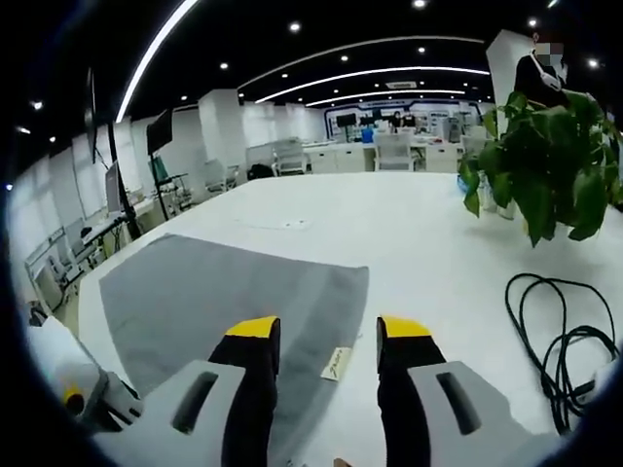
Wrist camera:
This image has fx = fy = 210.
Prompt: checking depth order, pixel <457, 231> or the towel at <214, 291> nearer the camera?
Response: The towel at <214, 291>.

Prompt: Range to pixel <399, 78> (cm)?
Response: 453.1 cm.

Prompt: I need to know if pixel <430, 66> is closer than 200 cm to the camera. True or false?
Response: False.

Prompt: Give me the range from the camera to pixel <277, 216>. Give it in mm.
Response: 571 mm.

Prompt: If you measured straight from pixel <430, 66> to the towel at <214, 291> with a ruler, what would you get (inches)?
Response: 216.6 in.

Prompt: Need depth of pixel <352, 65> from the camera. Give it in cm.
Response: 380.5 cm.

